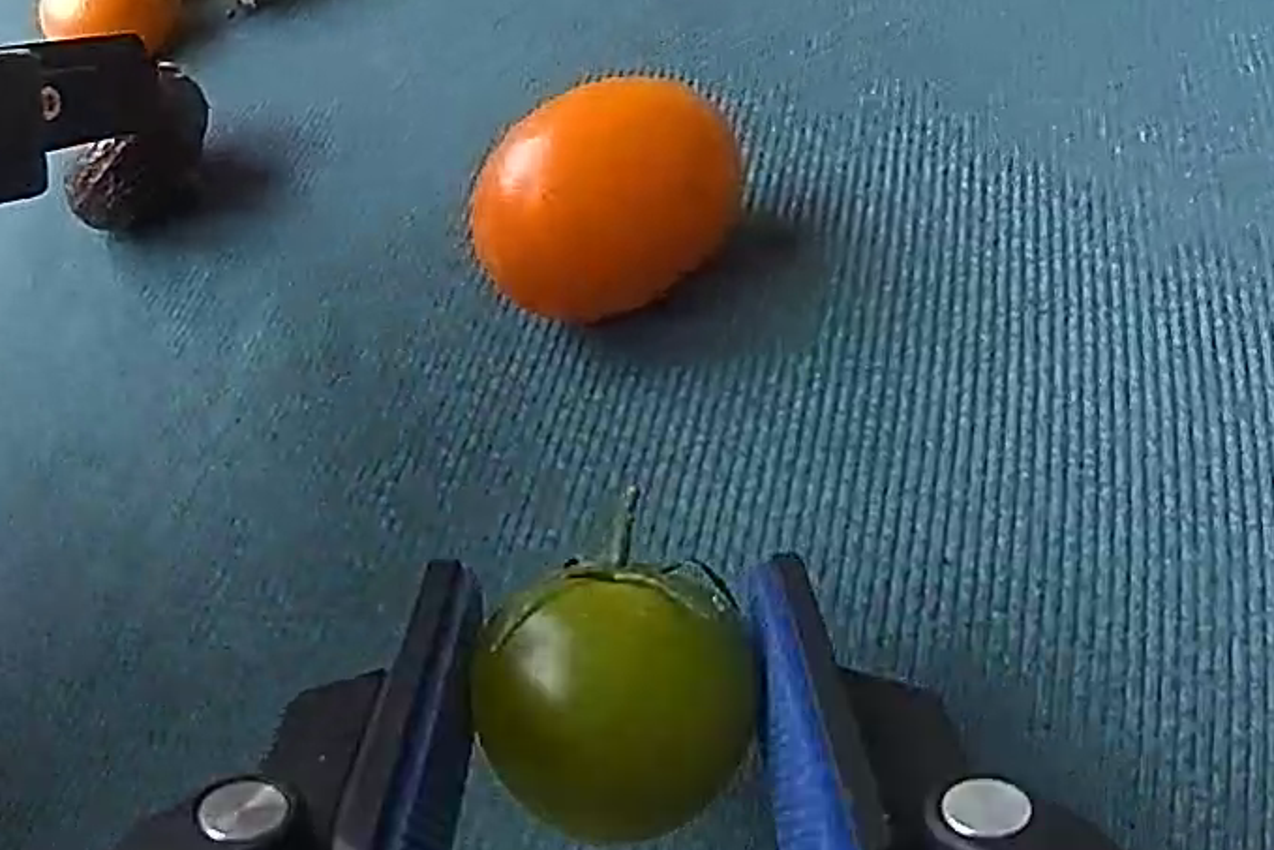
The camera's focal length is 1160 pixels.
Adding atmospheric haze in post, where far objects fade toward gray, which of the small green tomato at (614, 712) or the oval orange fruit at (605, 194) would keep more of its original color? Answer: The small green tomato
With image rows numbered from the top starting at zero, is the row number of the small green tomato at (614, 712) smaller than that of the oval orange fruit at (605, 194)? Answer: No
